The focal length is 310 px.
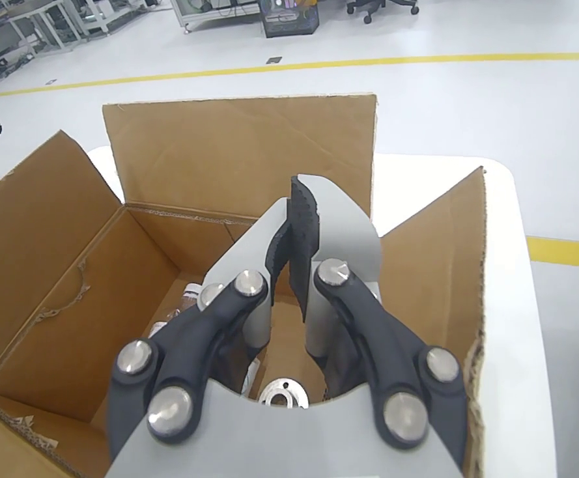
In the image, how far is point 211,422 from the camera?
0.061 meters

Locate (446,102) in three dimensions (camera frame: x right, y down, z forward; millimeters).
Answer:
(762, -659, 1417)

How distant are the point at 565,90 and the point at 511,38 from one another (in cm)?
58.2

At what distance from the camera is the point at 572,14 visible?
1610 mm

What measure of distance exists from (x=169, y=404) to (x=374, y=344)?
4.3 cm

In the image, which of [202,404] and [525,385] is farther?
[525,385]

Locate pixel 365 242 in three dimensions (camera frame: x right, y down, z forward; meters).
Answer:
(0.023, 0.001, 0.098)

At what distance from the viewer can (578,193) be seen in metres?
0.978

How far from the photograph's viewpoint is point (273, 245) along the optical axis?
0.104 meters

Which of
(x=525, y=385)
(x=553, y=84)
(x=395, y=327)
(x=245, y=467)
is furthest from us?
(x=553, y=84)

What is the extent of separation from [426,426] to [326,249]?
0.052 meters

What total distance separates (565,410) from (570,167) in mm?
829

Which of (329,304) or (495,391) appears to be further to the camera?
(495,391)

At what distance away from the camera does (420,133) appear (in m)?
1.344

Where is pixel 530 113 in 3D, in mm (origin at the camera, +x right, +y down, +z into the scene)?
(1053, -538, 1238)

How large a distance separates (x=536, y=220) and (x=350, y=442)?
3.968 ft

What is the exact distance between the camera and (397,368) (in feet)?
0.219

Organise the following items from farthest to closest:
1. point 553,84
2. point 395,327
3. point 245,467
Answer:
point 553,84 > point 395,327 > point 245,467

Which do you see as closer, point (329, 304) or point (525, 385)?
point (329, 304)

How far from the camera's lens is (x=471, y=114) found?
1326 mm

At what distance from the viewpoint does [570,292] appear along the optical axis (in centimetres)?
83.3

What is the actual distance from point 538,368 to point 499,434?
0.070 m

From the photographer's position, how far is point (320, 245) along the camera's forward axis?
9.7 cm
